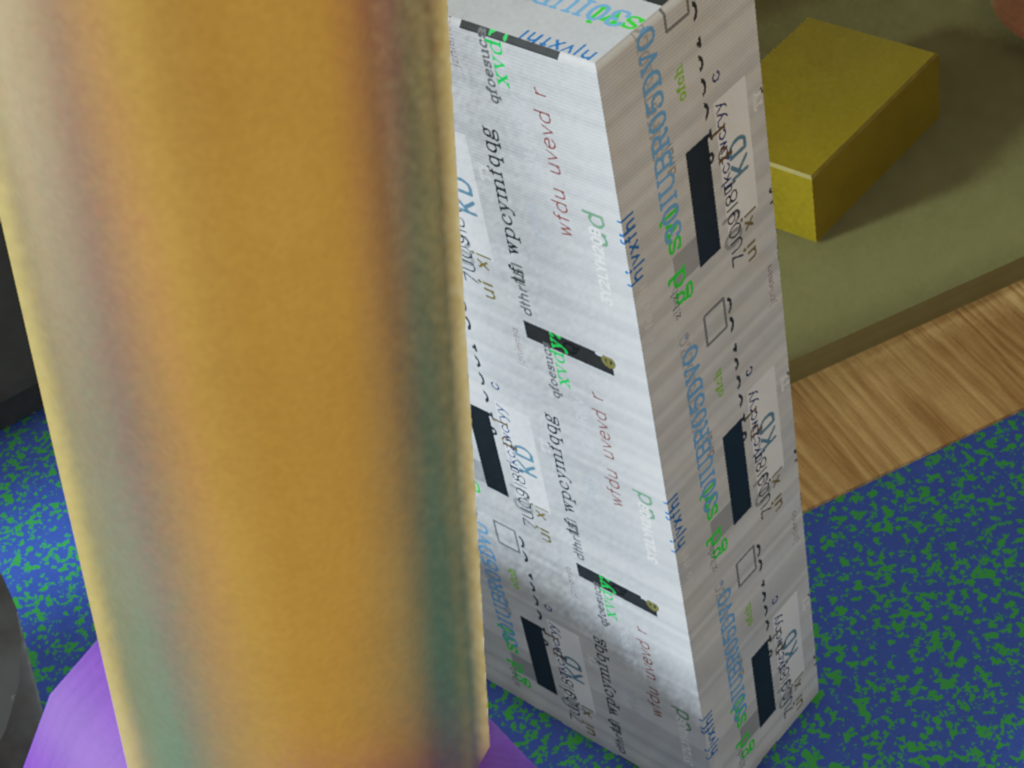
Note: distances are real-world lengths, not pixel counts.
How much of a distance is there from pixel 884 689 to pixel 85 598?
19.1 centimetres

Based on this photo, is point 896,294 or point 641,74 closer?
point 641,74

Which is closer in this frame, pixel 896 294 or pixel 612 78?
pixel 612 78

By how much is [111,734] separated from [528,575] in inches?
6.34

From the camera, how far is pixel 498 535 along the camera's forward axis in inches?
14.58

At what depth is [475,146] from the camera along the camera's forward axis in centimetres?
29.2

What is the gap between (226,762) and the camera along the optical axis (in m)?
0.188

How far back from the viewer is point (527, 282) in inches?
12.08

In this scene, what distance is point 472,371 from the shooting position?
13.26 inches

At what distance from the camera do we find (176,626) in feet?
0.582

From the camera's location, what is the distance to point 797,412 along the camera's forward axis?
0.463m

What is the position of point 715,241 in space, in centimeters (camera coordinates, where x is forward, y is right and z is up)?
(30.3, 3.2, 2.3)

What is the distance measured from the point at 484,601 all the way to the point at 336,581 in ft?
0.726

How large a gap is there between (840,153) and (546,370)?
19.3 cm

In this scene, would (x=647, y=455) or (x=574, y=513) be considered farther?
(x=574, y=513)

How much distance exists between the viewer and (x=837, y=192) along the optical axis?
1.619ft

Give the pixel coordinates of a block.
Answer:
[840, 118]

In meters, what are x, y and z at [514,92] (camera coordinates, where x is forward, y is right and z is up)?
(0.277, 0.000, 0.042)
